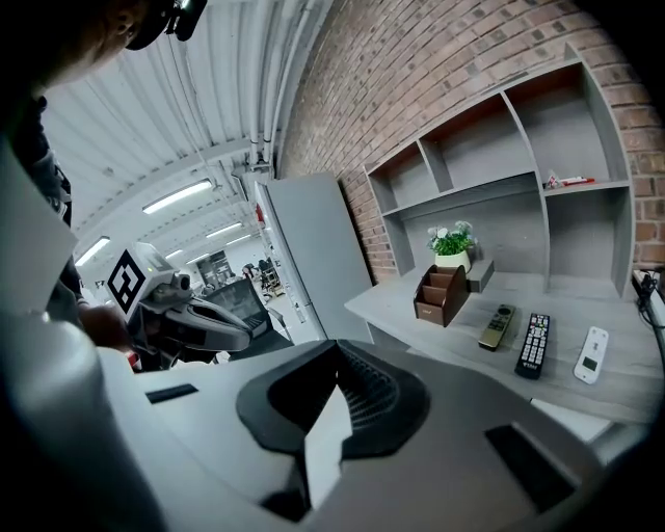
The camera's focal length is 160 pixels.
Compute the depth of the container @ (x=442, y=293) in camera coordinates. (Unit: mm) Roughly 383 millimeters.
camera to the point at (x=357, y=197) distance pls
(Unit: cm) Somewhere near 105.5 centimeters.
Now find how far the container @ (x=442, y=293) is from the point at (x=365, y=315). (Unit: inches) Approximately 11.8 inches.
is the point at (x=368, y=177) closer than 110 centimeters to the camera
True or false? true
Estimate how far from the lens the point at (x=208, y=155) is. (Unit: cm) Around 153.7 centimeters.
